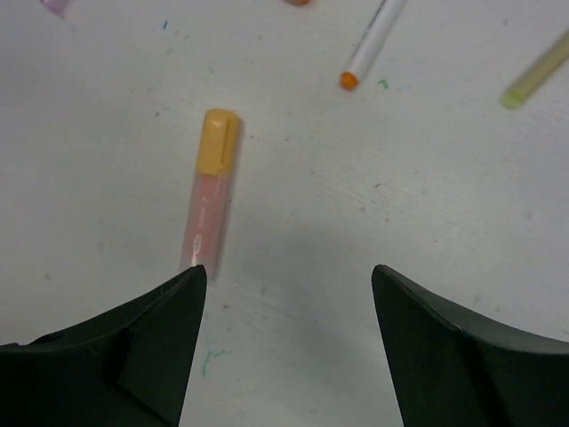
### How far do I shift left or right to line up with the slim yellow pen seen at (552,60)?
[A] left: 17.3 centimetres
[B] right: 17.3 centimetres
B

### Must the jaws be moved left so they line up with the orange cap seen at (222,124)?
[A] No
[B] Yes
B

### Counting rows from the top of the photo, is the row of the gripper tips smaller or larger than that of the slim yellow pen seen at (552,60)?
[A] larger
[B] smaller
A

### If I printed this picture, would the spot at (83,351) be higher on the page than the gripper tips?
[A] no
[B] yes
A

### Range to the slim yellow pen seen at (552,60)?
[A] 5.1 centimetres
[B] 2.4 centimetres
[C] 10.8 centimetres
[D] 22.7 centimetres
D

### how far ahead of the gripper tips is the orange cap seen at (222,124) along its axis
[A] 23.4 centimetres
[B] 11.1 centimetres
B

